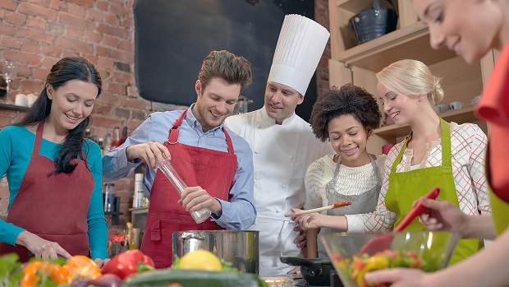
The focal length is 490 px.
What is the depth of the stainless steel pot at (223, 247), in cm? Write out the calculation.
Endpoints: (172, 251), (259, 252)
Actual size ≈ 21.3 cm
Size in pixels = √((259 - 172)² + (252 - 251)²) = 87 px
Distance from the camera = focal length · actual size / size in pixels = 490 · 21.3 / 87 = 120.0 cm
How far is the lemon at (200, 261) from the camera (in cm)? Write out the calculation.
Endpoints: (178, 262), (222, 265)
Actual size ≈ 7.0 cm
Size in pixels = √((222 - 178)² + (265 - 262)²) = 44 px
Distance from the camera = focal length · actual size / size in pixels = 490 · 7.0 / 44 = 78.0 cm
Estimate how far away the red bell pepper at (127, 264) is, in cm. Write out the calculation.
Endpoints: (102, 274), (146, 255)
Actual size ≈ 8.1 cm
Size in pixels = √((146 - 102)² + (274 - 255)²) = 48 px
Distance from the camera = focal length · actual size / size in pixels = 490 · 8.1 / 48 = 82.7 cm
